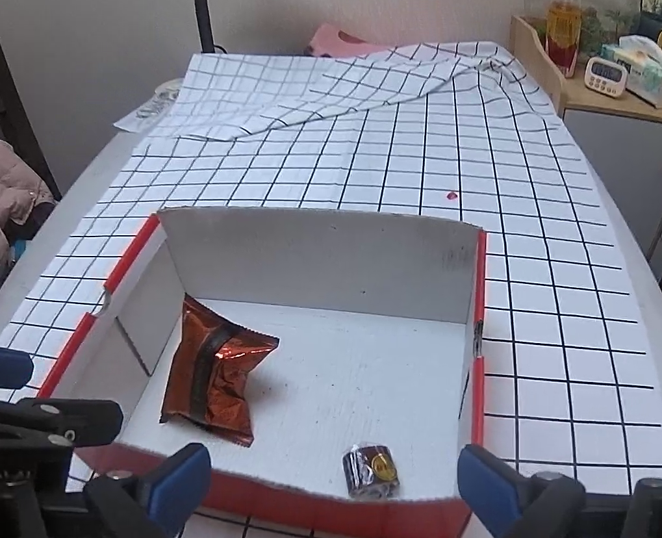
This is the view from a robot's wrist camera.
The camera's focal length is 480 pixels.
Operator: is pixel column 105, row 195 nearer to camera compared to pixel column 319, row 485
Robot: no
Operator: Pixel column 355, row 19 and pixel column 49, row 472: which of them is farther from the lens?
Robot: pixel column 355, row 19
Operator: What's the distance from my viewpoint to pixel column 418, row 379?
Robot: about 38.2 cm
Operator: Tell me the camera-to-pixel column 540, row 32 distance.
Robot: about 82.6 cm
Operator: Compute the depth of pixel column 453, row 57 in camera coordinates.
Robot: about 83.0 cm
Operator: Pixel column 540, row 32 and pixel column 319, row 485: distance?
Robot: about 91.7 cm
